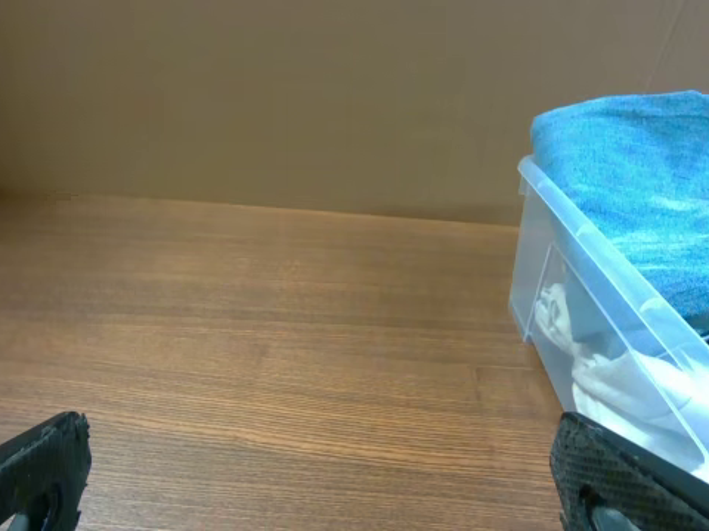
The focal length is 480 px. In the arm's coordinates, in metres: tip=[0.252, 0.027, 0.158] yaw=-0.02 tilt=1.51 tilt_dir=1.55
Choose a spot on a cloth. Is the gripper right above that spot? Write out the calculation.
Cloth: pixel (669, 164)
Where the gripper would land: below the picture
Offset right in the picture ≈ 0.257 m
Offset up in the picture ≈ 0.279 m
Picture right, in the arm's axes = (cos(yaw), sin(yaw)) = (cos(-0.02), sin(-0.02)) = (1.000, -0.020)
Picture up, in the arm's axes = (-sin(yaw), cos(yaw)) = (0.020, 1.000)
Move = offset right · picture right + offset up · picture up = 0.257 · (1.000, -0.020) + 0.279 · (0.020, 1.000) = (0.263, 0.274) m
New position = tip + move = (0.252, 0.027) + (0.263, 0.274) = (0.515, 0.301) m
Length of the move = √(0.263² + 0.274²) = 0.380 m
Lined up (within 0.02 m)? 0.380 ≥ 0.02, so no
